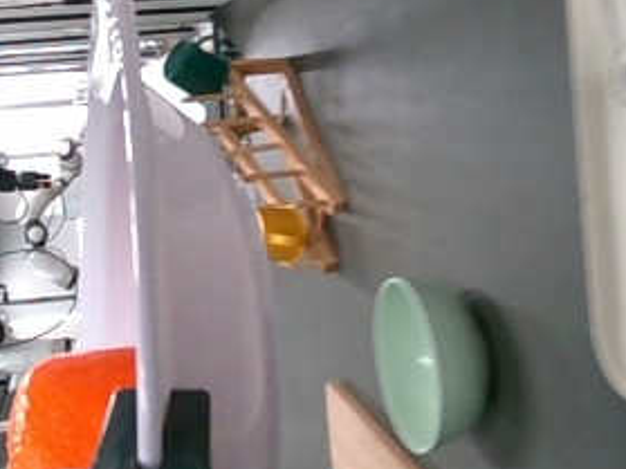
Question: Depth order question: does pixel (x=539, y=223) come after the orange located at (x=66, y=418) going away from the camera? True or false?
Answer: True

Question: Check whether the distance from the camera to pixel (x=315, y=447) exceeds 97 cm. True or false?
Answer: True

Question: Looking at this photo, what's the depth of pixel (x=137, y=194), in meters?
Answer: That's 0.160 m.

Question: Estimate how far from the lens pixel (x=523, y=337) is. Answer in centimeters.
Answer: Close to 63.3 cm.

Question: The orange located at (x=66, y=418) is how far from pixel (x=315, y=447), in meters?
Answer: Somewhere around 1.112 m.

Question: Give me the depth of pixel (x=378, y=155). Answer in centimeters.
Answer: Close to 88.8 cm.

